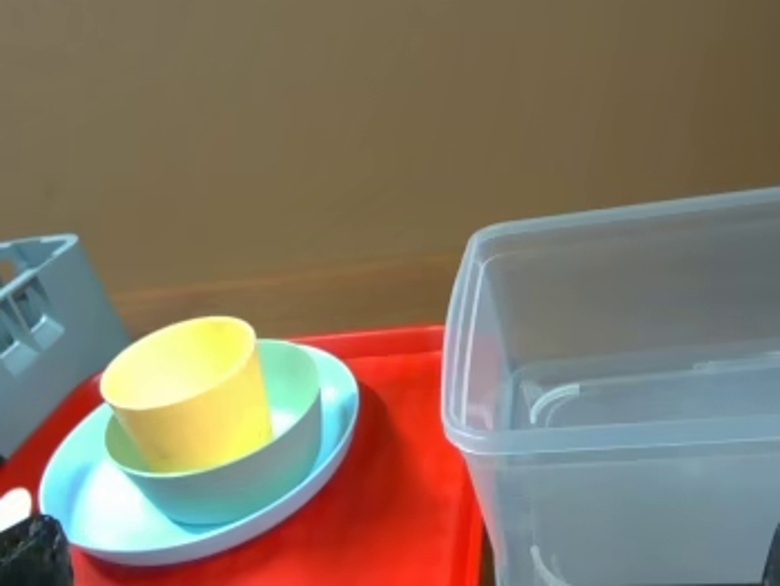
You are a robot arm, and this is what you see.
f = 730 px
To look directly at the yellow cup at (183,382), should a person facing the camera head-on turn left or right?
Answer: right
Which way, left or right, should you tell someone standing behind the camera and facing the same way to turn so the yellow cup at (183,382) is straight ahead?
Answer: left
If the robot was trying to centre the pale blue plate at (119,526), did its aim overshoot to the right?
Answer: yes
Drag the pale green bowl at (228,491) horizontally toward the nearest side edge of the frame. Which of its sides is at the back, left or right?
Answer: right
